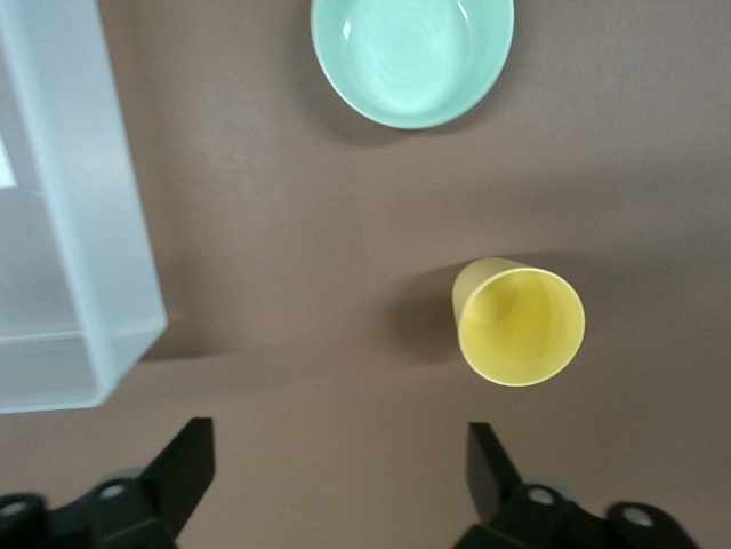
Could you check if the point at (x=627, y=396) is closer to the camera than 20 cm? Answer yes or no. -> No.
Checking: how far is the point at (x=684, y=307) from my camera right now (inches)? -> 13.5 in.
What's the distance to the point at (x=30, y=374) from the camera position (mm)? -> 293 mm.
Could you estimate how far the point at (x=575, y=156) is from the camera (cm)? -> 31.8 cm.
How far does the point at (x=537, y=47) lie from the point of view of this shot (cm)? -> 30.2 cm.
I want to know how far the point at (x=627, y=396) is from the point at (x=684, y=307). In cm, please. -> 8.4 cm.
